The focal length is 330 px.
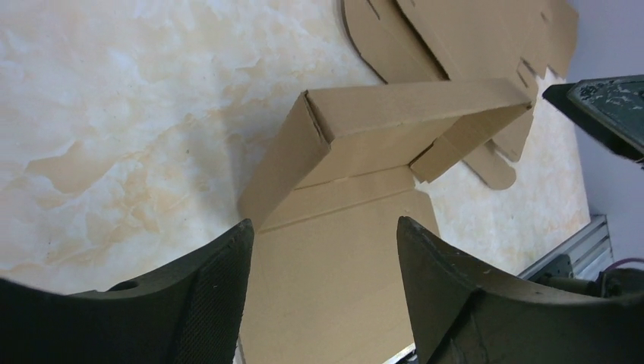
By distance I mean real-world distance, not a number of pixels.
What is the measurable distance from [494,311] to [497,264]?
1.464ft

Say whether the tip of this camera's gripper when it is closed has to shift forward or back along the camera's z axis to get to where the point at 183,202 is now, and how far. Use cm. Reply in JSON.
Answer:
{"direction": "forward", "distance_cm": 8.6}

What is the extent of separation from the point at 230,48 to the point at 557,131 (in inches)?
23.43

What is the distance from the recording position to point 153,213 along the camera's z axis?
225 millimetres

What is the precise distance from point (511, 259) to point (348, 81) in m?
0.355

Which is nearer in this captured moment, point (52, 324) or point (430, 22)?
point (52, 324)

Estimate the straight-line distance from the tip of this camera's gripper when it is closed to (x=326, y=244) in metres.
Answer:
0.155

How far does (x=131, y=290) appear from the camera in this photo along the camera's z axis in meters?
0.068

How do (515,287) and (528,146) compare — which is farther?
(528,146)

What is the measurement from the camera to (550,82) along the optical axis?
58.1 centimetres

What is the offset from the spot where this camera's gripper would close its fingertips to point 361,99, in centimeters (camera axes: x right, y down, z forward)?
(1.7, -6.1, 1.6)

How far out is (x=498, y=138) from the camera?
45.0cm

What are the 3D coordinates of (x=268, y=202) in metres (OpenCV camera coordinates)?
(-0.038, 0.013, 0.211)

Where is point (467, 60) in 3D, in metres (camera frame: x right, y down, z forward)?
(0.185, -0.161, 0.431)

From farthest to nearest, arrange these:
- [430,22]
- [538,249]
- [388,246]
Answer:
[538,249]
[430,22]
[388,246]

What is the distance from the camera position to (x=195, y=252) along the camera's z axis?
0.328 feet

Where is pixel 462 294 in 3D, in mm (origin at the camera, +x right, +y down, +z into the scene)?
(32, 27, 78)

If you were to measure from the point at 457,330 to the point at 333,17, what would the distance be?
1.037 ft

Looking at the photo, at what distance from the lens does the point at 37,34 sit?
0.197 meters

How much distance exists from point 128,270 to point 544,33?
2.309ft

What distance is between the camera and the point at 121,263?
0.212m

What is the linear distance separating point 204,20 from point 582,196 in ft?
2.354

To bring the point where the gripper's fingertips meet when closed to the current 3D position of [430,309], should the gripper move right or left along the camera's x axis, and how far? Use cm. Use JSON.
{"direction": "right", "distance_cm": 3.2}

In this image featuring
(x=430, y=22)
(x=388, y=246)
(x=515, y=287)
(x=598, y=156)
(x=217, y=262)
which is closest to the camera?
(x=515, y=287)

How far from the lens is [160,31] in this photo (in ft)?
0.771

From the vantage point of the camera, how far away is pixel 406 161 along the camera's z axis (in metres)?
0.352

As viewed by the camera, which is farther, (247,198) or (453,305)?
(247,198)
